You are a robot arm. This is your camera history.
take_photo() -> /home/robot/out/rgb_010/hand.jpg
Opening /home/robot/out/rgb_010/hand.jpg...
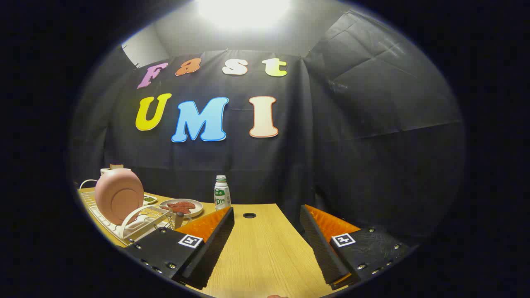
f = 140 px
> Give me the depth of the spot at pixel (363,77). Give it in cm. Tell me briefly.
Depth: 43.4 centimeters.
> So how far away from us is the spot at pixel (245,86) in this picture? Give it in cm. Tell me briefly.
That's 79.5 centimeters.
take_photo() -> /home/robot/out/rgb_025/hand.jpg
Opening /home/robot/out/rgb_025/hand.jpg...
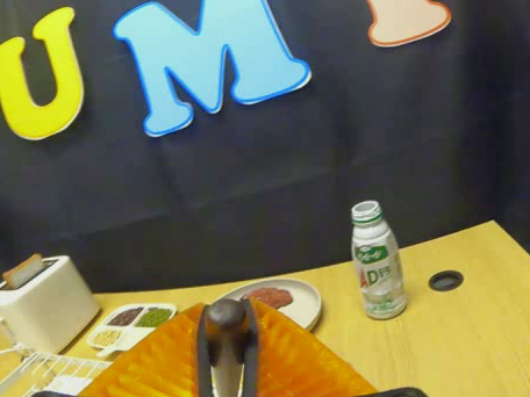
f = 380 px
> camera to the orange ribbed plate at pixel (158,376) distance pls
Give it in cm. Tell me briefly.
Depth: 9.1 centimeters.
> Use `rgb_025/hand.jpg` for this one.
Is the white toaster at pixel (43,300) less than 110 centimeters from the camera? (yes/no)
yes
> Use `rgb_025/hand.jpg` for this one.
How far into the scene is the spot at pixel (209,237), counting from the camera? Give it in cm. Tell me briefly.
It's about 77.7 centimeters away.
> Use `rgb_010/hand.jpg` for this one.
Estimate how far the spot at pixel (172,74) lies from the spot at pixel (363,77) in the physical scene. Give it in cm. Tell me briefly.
Close to 132.5 centimeters.
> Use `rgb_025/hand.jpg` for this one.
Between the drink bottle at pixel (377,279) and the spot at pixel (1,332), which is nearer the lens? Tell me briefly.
That would be the drink bottle at pixel (377,279).
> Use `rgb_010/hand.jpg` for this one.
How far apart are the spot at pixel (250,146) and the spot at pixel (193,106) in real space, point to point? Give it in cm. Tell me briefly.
I get 47.3 centimeters.
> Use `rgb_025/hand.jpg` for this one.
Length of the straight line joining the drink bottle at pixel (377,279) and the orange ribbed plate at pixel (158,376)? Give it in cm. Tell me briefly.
Straight line: 41.1 centimeters.
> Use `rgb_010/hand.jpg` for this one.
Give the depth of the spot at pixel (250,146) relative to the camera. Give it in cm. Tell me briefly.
Roughly 72.8 centimeters.
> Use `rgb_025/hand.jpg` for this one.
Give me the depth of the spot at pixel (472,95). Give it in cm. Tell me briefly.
I'd say 60.5 centimeters.
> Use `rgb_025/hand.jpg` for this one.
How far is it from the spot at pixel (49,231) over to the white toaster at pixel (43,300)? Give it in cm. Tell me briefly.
About 31.0 centimeters.
